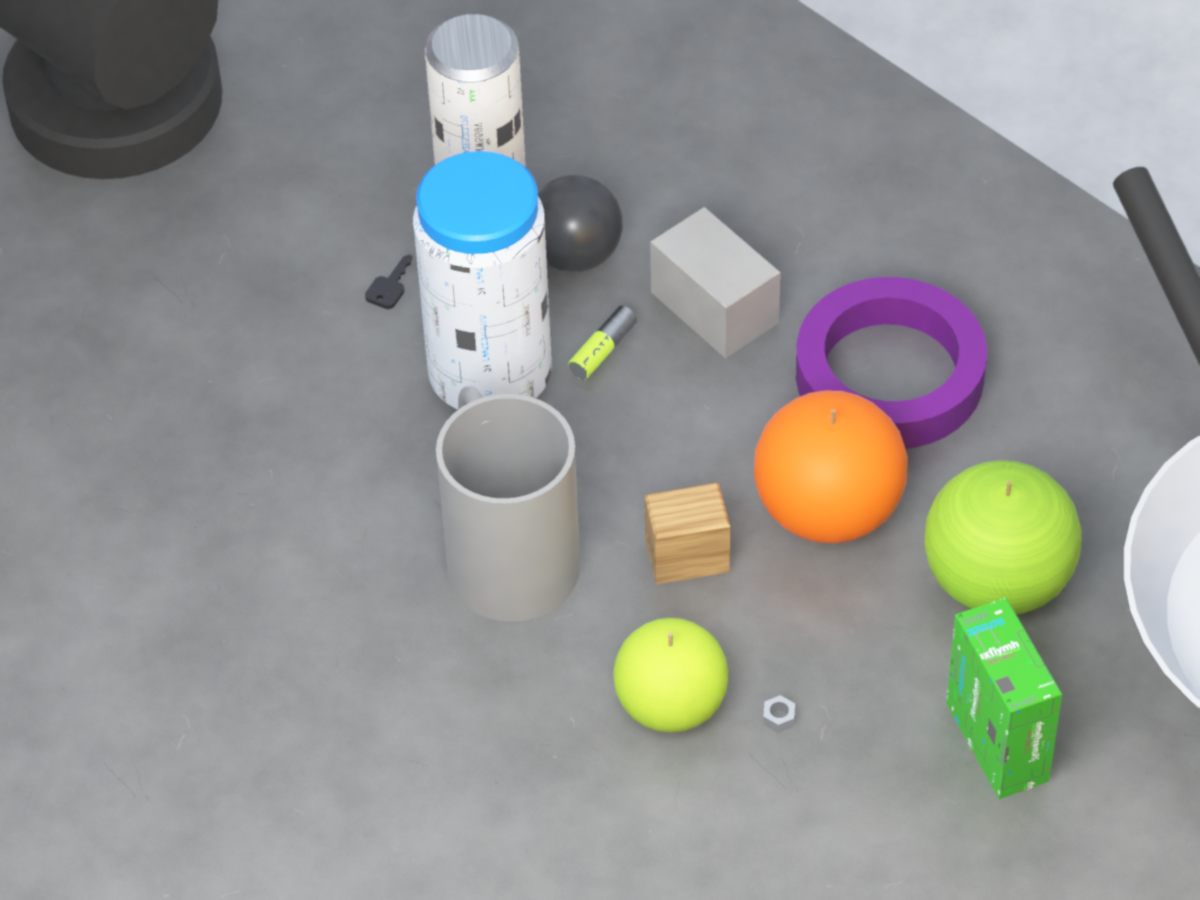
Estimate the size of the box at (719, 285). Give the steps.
Actual size ≈ 8.2 cm
Opposite edges: (661, 234), (768, 329)
Apparent size = √((768 − 661)² + (329 − 234)²) = 143 px
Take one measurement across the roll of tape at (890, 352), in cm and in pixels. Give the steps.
Actual size ≈ 11.0 cm
Opposite edges: (809, 312), (980, 397)
Apparent size = √((980 − 809)² + (397 − 312)²) = 191 px
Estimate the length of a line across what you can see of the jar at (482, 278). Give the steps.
Actual size ≈ 7.0 cm
Opposite edges: (419, 284), (546, 272)
Apparent size = √((546 − 419)² + (284 − 272)²) = 128 px
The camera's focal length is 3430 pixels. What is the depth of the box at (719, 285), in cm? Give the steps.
Depth = focal length × actual size ÷ apparent size = 3430 × 8.2 ÷ 143 = 196.7 cm
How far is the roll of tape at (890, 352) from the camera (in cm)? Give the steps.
Depth = focal length × actual size ÷ apparent size = 3430 × 11.0 ÷ 191 = 197.5 cm
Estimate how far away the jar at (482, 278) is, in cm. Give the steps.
Depth = focal length × actual size ÷ apparent size = 3430 × 7.0 ÷ 128 = 187.6 cm
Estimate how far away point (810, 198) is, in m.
2.043
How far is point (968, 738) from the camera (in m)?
1.799
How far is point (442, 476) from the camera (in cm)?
179.1
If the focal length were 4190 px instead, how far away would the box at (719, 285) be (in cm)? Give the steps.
Depth = focal length × actual size ÷ apparent size = 4190 × 8.2 ÷ 143 = 240.3 cm
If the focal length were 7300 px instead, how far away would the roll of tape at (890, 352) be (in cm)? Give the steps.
Depth = focal length × actual size ÷ apparent size = 7300 × 11.0 ÷ 191 = 420.4 cm
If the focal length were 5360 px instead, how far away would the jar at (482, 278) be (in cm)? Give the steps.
Depth = focal length × actual size ÷ apparent size = 5360 × 7.0 ÷ 128 = 293.1 cm
